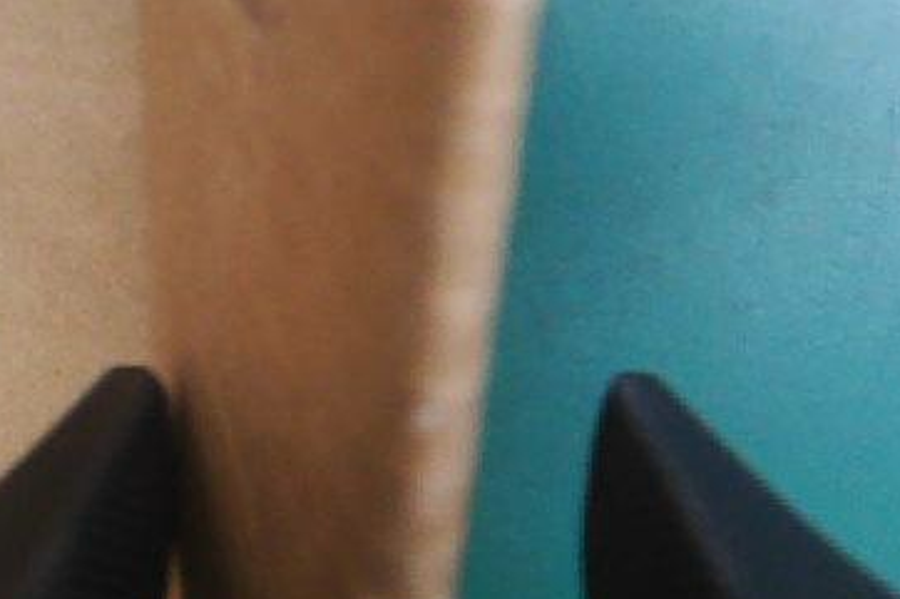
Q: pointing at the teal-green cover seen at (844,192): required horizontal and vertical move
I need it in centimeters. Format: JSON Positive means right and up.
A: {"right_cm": 5.9, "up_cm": 1.1}
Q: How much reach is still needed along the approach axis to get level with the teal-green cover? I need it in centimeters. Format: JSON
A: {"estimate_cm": 4.1}
